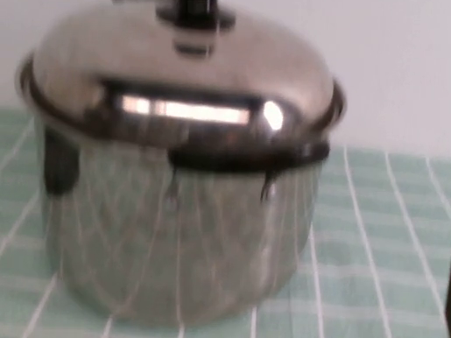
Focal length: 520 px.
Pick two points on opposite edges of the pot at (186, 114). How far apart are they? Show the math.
Actual span ≈ 20.8 cm
Opposite edges: (42, 166), (342, 112)
Apparent span = √((342 − 42)² + (166 − 112)²) = 305 px
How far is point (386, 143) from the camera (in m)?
0.616
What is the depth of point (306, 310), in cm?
38.6
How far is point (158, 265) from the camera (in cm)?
33.2
